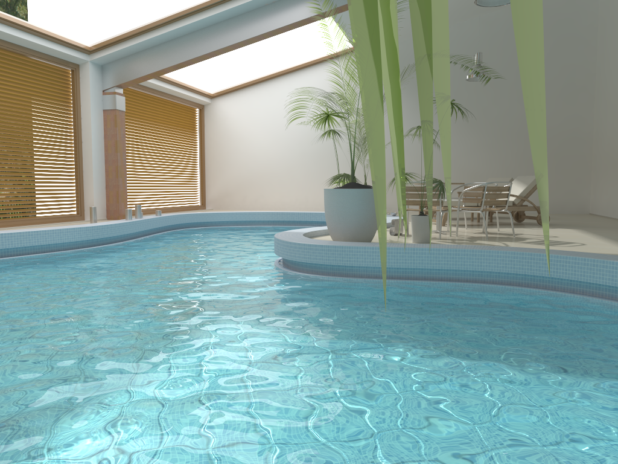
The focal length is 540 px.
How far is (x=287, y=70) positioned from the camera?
14586 millimetres

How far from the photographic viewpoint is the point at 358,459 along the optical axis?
1825mm

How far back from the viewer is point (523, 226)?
894 cm

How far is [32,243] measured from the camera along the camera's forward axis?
7216 millimetres

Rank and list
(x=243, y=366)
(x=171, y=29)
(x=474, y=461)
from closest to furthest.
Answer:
(x=474, y=461), (x=243, y=366), (x=171, y=29)

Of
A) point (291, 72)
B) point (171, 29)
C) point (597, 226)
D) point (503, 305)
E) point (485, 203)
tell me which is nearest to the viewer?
point (503, 305)

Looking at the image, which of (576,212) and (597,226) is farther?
(576,212)

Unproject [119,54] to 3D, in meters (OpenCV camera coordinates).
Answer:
(-3.63, -3.41, 10.26)

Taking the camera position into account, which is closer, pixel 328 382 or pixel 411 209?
pixel 328 382

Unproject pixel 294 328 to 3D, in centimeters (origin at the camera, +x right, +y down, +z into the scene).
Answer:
(-10, 63, 351)

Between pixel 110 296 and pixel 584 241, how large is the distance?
5.42 meters

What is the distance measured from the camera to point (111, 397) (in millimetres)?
2358

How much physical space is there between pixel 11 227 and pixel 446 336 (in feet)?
25.1

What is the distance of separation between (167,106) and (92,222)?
568 centimetres

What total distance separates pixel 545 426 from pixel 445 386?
1.65 ft

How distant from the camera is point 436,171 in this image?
1390cm

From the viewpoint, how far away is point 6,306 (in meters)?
4.17

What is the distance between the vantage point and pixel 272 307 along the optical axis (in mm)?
4110

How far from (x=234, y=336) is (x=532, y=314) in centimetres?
217

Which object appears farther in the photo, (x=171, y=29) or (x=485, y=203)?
(x=171, y=29)

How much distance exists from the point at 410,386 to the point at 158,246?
6452mm

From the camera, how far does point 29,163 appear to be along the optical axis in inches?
375

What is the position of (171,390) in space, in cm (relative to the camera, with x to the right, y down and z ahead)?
(-63, 72, 244)
